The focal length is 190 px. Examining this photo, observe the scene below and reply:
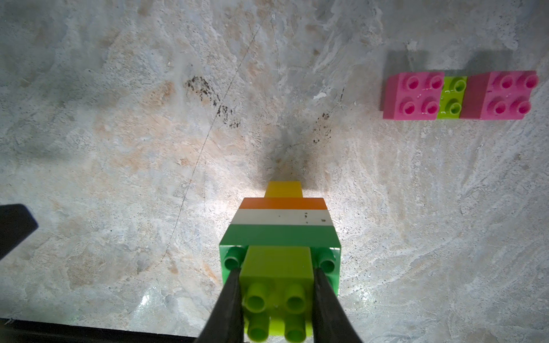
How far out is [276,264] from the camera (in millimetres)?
85

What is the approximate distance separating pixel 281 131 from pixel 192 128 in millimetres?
85

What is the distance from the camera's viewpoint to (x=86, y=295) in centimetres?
23.9

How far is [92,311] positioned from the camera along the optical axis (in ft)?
0.803

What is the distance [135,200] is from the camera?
0.203m

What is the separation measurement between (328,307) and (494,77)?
18.9 centimetres

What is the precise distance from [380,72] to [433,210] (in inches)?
5.48

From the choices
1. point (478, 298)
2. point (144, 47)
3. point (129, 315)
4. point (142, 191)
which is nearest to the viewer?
point (144, 47)

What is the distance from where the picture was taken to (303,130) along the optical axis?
18.0 centimetres

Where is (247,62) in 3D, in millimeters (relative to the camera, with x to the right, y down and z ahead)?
(-28, -86, 166)

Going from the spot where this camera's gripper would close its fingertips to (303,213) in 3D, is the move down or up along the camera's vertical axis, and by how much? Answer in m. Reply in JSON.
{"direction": "up", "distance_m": 0.023}

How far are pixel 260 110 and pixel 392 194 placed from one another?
15.0 cm

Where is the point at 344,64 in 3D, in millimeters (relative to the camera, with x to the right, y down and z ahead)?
(55, -83, 165)

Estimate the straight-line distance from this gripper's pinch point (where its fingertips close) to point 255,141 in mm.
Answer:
118

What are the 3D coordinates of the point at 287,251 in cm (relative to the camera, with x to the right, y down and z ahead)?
(0.4, 3.7, 9.3)

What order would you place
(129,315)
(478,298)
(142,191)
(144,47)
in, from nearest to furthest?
(144,47) < (142,191) < (478,298) < (129,315)

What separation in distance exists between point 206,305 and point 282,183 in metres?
0.178

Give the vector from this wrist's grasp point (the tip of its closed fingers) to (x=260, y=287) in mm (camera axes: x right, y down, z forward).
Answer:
(-8, -6, -17)

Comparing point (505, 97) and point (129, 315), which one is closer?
point (505, 97)

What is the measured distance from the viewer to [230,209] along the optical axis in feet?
0.663

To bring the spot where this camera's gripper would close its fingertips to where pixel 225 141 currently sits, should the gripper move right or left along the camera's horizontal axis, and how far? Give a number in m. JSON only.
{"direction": "left", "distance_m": 0.052}

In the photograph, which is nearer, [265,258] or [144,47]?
[265,258]

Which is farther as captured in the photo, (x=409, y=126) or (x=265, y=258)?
(x=409, y=126)

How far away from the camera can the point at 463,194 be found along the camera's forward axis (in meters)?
0.191

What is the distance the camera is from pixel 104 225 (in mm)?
212

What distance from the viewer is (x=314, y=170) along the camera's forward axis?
0.189 m

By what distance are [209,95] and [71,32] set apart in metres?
0.124
